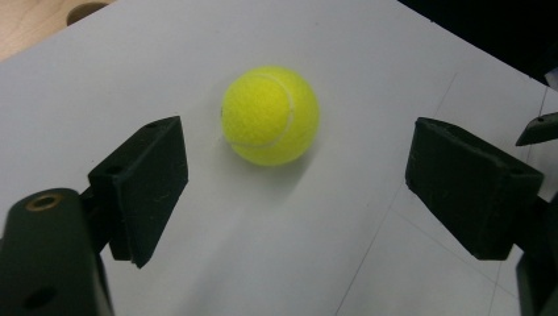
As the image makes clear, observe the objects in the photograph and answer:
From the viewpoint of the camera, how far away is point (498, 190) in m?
0.07

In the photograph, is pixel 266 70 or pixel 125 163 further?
pixel 266 70

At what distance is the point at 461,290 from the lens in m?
0.20

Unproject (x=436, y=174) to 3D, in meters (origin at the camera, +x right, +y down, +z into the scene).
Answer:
(0.049, 0.005, 0.088)

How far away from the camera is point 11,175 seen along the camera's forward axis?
18.0 centimetres

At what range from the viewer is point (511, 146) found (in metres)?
0.27

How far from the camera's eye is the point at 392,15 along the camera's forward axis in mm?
333

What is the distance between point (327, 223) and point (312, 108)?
83 millimetres

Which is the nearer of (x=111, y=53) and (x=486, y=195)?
(x=486, y=195)

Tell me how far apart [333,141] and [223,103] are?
0.328ft

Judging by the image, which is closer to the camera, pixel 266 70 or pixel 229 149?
pixel 266 70

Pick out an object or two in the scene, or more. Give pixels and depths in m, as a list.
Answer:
- ball [271, 115]: 0.165 m

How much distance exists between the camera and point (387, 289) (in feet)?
0.63

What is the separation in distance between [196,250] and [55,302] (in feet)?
0.47

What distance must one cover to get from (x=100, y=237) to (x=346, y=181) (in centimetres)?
18.2

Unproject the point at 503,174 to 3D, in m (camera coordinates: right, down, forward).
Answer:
(0.053, 0.004, 0.067)

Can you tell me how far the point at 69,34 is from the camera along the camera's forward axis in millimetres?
236

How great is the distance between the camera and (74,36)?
0.773 ft
